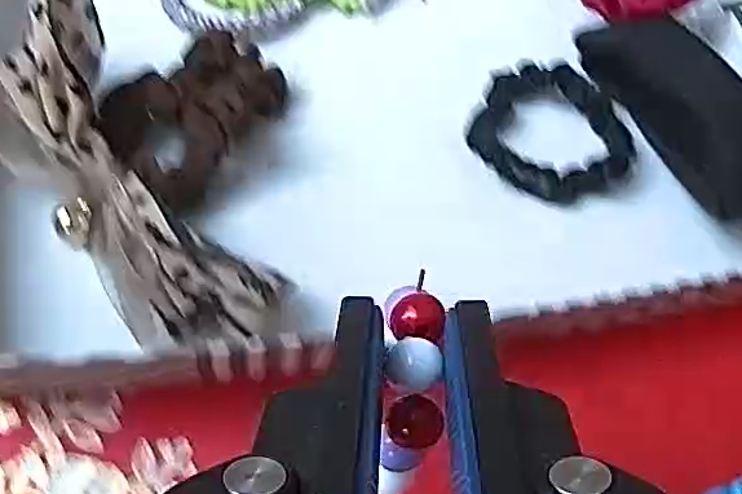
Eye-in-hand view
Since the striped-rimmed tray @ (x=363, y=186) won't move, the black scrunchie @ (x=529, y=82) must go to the left in the image to meet it.
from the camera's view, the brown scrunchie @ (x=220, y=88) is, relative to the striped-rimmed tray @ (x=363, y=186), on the left.
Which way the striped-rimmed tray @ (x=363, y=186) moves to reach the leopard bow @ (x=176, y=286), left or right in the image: left.
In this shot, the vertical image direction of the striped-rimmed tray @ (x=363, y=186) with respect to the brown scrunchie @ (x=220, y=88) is down.
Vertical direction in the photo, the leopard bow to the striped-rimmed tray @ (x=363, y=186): up.
